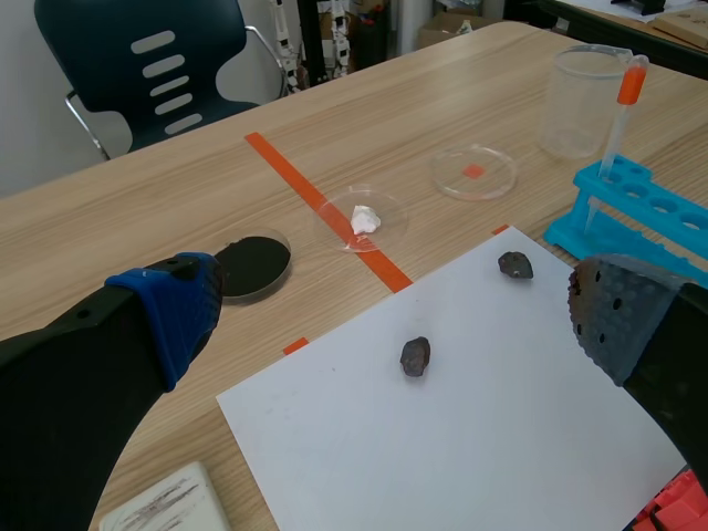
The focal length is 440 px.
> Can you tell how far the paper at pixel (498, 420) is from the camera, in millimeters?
Looks like 287 mm.
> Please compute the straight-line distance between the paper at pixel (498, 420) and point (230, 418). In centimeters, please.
18.1 cm
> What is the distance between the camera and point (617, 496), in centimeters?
25.2 cm.
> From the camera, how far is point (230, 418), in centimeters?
Close to 30.0 cm.
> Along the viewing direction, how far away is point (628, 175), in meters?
It's about 0.337 m away.
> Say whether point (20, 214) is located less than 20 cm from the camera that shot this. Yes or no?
no
